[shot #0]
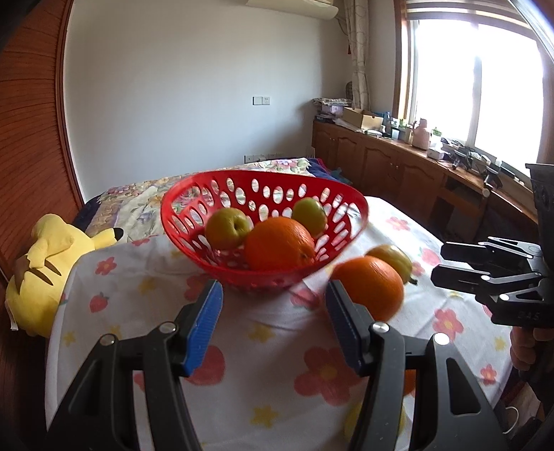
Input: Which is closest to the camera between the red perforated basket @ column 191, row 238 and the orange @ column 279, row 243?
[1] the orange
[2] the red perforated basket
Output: [1] the orange
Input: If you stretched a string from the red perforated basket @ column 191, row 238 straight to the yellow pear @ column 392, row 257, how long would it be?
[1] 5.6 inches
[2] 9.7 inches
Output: [2] 9.7 inches
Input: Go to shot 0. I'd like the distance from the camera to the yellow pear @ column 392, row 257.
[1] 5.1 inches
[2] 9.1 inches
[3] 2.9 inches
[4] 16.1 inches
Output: [2] 9.1 inches
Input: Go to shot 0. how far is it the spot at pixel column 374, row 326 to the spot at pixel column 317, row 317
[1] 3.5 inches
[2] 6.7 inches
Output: [2] 6.7 inches
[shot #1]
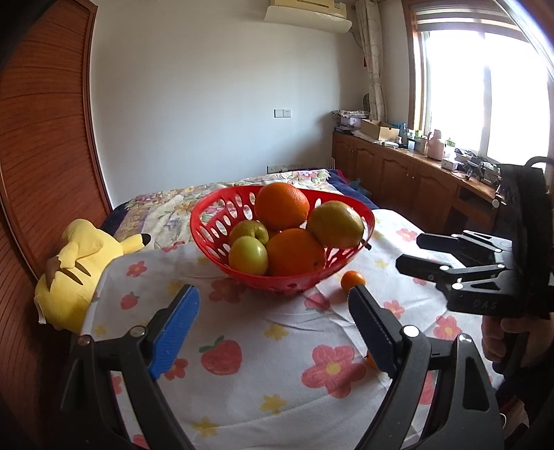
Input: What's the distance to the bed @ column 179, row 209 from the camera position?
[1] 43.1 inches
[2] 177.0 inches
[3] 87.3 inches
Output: [1] 43.1 inches
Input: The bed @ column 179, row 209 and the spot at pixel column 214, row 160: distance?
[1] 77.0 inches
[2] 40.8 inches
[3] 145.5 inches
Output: [2] 40.8 inches
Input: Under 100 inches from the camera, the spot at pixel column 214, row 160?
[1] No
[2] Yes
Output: [2] Yes
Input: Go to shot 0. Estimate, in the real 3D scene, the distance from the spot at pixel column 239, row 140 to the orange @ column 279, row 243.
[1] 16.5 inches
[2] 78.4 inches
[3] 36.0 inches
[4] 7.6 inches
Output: [2] 78.4 inches
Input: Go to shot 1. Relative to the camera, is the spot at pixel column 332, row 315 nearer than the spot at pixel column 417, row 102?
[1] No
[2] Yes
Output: [2] Yes
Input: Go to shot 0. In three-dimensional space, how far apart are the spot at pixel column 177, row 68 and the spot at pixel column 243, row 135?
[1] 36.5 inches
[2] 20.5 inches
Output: [1] 36.5 inches
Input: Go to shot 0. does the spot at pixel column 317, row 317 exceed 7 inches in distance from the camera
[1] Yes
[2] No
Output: [1] Yes
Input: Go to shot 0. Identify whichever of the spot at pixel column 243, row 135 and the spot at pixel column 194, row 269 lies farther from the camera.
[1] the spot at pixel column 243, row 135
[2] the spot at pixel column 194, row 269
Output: [1] the spot at pixel column 243, row 135
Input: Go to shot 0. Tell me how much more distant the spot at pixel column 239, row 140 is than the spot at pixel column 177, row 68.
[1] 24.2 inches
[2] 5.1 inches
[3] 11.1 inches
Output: [1] 24.2 inches
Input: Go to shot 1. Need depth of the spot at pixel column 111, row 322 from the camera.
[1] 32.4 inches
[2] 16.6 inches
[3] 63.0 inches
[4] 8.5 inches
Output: [4] 8.5 inches
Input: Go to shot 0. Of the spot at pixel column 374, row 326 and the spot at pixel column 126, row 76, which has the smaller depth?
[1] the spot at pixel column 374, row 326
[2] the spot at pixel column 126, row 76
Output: [1] the spot at pixel column 374, row 326
